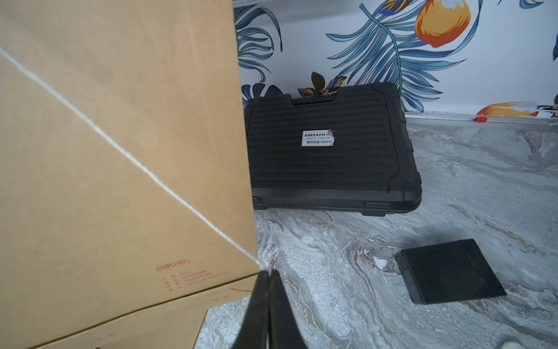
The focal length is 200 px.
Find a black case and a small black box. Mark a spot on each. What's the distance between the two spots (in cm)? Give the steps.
Black case: pixel (361, 175), depth ≈ 35.8 cm
Small black box: pixel (446, 272), depth ≈ 28.7 cm
Difference in the image plane ≈ 16.1 cm
Depth difference = 35.8 - 28.7 = 7.1 cm
Distance = √(difference in the image plane² + depth difference²) = √(16.1² + 7.1²) = 17.6 cm
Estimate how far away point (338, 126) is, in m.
0.421
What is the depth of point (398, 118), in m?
0.391
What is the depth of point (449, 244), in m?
0.302
